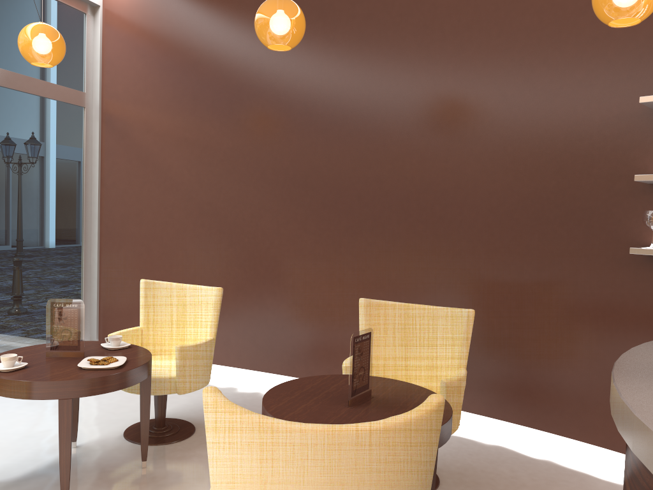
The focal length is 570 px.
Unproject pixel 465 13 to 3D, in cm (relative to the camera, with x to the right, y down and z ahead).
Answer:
(102, -170, 416)

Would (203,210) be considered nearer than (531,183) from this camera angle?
No

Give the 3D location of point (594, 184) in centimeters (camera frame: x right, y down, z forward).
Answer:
(173, -39, 365)

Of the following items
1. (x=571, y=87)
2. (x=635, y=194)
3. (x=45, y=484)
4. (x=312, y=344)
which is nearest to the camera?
(x=45, y=484)

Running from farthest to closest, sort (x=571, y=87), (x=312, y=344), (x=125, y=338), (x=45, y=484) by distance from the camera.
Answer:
(x=312, y=344)
(x=125, y=338)
(x=571, y=87)
(x=45, y=484)

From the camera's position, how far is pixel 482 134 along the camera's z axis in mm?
4108

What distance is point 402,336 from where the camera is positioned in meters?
3.64

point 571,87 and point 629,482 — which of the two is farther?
point 571,87

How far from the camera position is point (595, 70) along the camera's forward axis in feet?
11.9

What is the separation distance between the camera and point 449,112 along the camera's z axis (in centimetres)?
424

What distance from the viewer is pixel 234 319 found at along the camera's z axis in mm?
5189

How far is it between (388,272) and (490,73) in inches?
65.8

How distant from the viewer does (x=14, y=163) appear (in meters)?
4.83

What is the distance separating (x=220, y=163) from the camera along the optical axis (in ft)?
17.0

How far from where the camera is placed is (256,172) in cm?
505

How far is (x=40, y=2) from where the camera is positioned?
197 inches

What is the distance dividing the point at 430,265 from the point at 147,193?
2.85m

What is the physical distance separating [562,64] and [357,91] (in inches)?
61.8

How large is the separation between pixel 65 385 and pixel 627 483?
96.7 inches

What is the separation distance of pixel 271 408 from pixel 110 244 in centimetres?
377

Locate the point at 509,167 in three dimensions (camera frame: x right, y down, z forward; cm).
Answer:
(130, -55, 400)

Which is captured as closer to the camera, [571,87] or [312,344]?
[571,87]

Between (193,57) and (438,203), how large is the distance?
2.69 m
